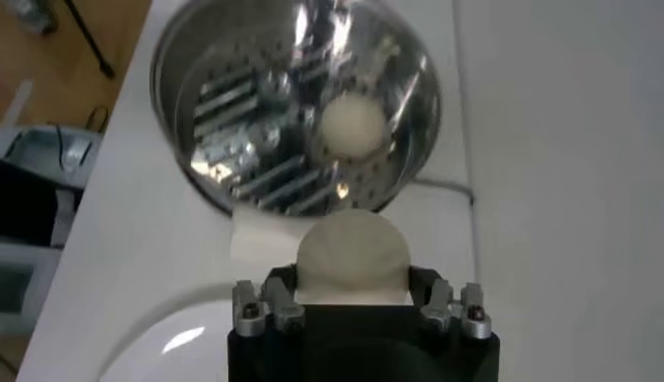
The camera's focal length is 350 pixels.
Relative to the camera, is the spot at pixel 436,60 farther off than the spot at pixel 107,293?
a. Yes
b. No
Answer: a.
